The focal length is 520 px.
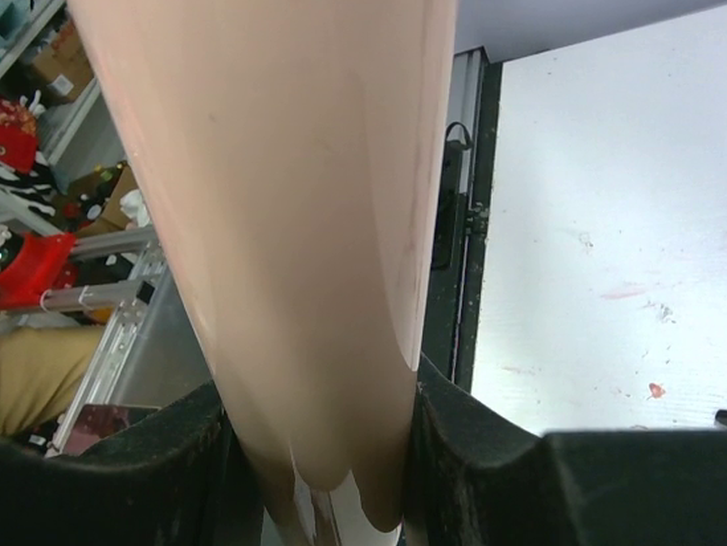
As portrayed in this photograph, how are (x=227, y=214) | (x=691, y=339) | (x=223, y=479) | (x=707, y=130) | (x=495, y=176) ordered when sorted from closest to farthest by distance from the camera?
(x=227, y=214) < (x=223, y=479) < (x=691, y=339) < (x=707, y=130) < (x=495, y=176)

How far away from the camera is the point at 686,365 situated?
432mm

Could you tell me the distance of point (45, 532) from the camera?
4.2cm

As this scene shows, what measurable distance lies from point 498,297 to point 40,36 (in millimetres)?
1977

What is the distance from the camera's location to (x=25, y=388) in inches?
38.33

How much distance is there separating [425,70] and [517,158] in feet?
2.041

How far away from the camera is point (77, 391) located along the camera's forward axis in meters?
0.779

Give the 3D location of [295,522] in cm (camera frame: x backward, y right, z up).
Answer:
(-10.7, -1.4, -5.2)

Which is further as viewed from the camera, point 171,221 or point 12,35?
point 12,35

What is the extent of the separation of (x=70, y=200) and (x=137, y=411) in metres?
1.650

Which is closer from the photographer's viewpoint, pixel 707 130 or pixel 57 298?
pixel 707 130

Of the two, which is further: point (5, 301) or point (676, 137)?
point (5, 301)

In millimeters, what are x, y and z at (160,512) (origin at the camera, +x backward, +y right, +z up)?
(-57, -23, -27)

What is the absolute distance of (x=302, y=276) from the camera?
6.5cm

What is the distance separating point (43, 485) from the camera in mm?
41

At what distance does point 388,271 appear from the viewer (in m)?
0.071

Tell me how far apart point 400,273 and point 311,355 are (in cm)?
1.7

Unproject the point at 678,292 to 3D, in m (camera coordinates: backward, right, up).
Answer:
(-0.466, 0.283, -0.017)

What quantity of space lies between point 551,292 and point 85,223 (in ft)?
6.488

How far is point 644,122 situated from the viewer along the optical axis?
58.2 cm

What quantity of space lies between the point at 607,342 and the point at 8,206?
6.041 feet

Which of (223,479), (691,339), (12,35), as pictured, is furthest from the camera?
(12,35)

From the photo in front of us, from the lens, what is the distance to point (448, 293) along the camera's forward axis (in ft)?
1.900
